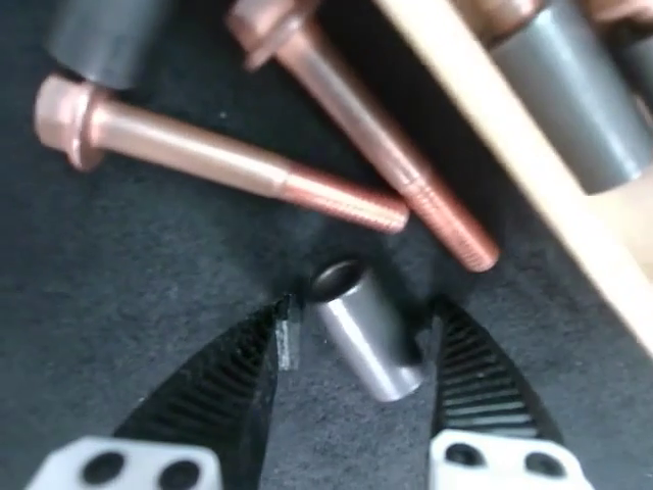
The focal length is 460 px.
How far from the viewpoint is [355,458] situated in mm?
161

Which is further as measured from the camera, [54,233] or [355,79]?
[54,233]

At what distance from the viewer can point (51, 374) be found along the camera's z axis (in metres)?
0.149

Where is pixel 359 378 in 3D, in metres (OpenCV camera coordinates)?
(0.006, 0.038, 0.131)

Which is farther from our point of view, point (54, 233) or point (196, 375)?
point (54, 233)

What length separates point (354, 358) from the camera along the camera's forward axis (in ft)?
0.415

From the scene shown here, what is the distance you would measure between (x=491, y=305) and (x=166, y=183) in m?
0.092

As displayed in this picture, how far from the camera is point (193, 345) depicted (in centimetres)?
14.1

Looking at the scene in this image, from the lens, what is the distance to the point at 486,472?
7.2cm

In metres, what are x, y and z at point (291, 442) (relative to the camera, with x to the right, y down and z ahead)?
(-0.016, 0.068, 0.159)

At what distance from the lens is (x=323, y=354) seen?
141 millimetres

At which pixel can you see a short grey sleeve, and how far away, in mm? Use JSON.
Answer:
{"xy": [367, 332], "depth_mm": 122}

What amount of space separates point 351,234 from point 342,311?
20 mm

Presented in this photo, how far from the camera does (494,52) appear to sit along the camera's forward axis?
0.286 feet

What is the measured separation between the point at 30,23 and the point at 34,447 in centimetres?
14.4

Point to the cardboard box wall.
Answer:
[511,153]

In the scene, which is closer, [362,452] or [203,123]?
[203,123]

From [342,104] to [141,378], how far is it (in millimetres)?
110

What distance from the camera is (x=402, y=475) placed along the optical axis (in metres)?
0.162
